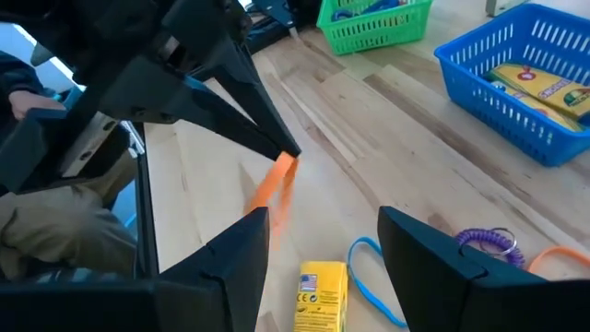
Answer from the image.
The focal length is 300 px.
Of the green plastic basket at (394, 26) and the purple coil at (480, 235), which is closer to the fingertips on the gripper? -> the purple coil
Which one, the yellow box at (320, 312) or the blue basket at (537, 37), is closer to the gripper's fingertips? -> the yellow box
